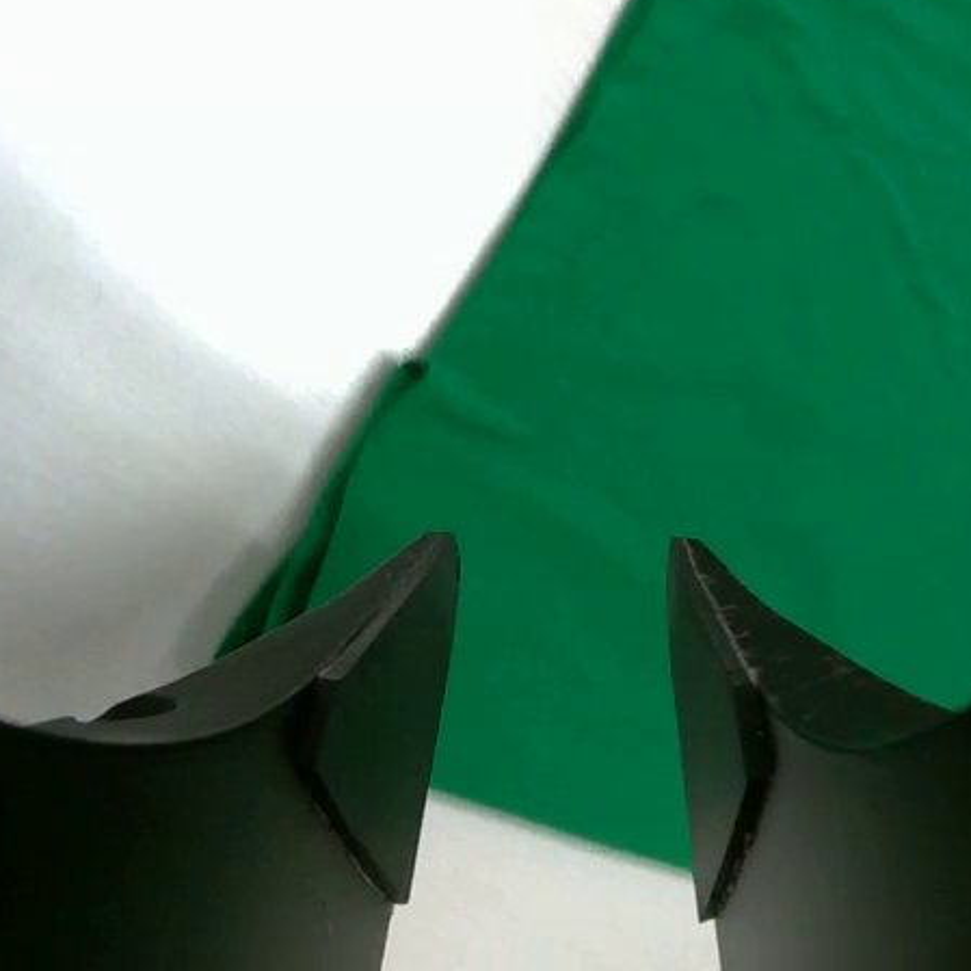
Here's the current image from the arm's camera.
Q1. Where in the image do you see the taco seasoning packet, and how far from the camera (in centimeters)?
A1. This photo doesn't show any taco seasoning packet.

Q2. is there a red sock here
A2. no

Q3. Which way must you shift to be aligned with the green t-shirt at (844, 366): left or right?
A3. right

